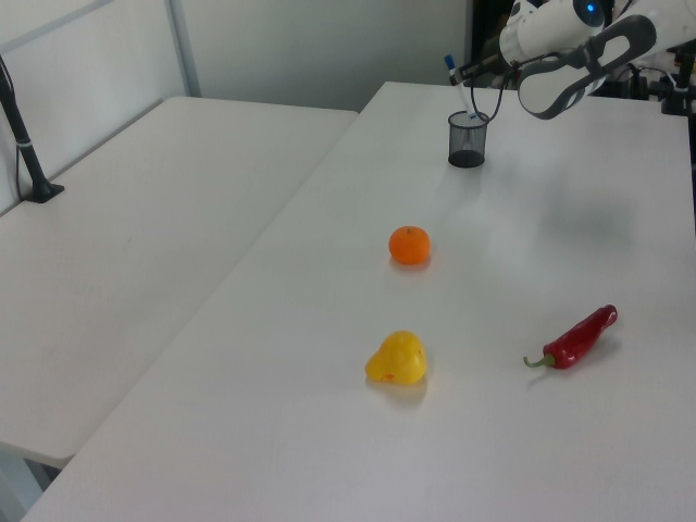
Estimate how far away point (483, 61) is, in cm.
130.1
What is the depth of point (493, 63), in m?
1.29
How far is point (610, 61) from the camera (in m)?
1.03
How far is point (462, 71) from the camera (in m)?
1.32
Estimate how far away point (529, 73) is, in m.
1.14
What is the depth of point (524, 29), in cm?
119.7
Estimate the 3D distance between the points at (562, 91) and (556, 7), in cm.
15.4
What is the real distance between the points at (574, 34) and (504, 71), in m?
0.18
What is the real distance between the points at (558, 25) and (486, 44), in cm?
18.7
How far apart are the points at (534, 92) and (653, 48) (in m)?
0.20
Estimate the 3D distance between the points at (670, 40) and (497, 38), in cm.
35.3
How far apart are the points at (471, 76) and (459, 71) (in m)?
0.05
